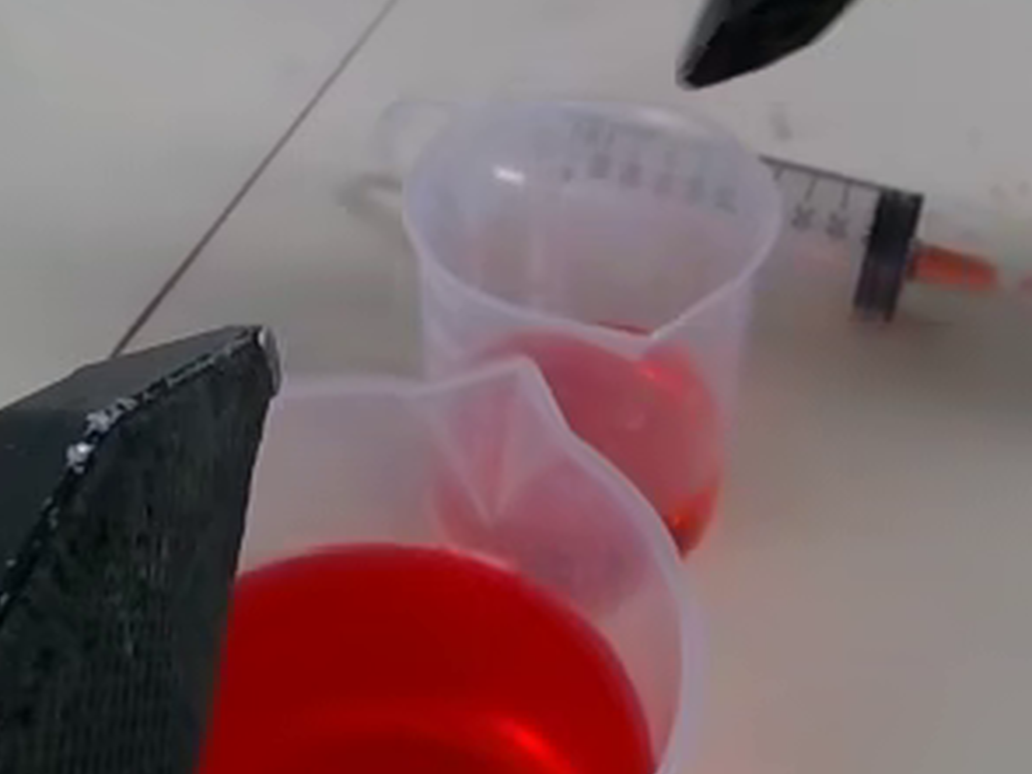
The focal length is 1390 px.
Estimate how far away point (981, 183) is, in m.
0.426
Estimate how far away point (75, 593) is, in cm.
6.8
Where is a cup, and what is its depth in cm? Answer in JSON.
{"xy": [592, 243], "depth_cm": 31.7}
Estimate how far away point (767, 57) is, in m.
0.309
